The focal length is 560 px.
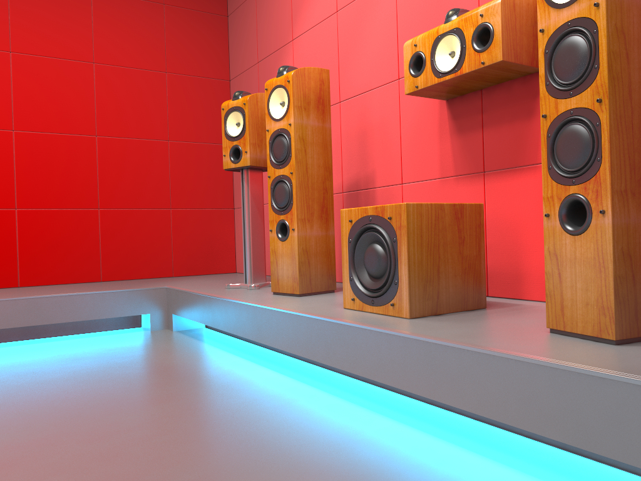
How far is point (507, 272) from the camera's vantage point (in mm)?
2143

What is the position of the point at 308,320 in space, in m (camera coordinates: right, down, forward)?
(-0.04, 0.27, 1.88)

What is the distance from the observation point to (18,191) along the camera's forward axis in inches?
140

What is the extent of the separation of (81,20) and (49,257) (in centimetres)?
161

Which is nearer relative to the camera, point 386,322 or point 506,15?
point 386,322

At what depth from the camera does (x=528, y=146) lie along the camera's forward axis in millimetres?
2045

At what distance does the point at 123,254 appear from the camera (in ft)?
12.8

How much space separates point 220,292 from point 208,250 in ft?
4.97

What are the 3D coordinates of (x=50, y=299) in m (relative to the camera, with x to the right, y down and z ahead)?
(-1.42, 0.31, 2.92)

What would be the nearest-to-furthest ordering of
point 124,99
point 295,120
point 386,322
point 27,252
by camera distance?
point 386,322, point 295,120, point 27,252, point 124,99

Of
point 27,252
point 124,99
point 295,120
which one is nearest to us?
point 295,120

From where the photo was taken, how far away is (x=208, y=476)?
1.21m

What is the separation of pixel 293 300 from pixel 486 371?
3.87 feet

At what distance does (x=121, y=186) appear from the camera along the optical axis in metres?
3.89

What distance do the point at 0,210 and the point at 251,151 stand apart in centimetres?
178

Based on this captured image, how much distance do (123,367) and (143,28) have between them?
2.70 metres

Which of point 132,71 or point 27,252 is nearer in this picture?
point 27,252

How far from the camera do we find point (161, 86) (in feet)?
13.3

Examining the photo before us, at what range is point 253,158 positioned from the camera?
2.90 metres

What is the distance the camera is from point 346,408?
1.65 meters

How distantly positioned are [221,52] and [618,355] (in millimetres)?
3837

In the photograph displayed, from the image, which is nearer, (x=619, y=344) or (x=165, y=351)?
(x=619, y=344)

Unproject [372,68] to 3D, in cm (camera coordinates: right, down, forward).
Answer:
(26, -87, 282)
